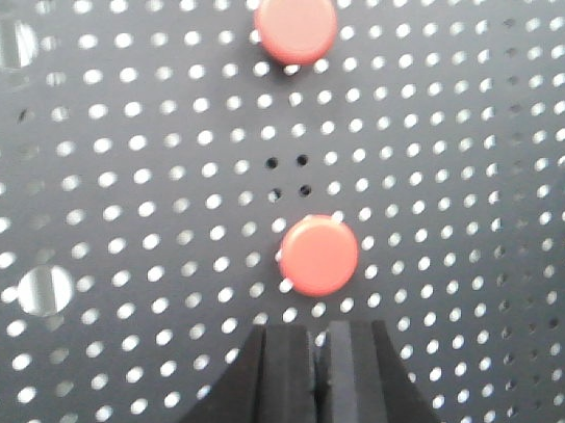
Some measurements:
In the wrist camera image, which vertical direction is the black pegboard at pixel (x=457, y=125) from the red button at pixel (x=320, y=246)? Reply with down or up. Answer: up
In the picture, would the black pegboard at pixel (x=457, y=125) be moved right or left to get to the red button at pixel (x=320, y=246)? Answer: left
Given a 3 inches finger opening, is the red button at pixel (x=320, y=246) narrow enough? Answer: yes
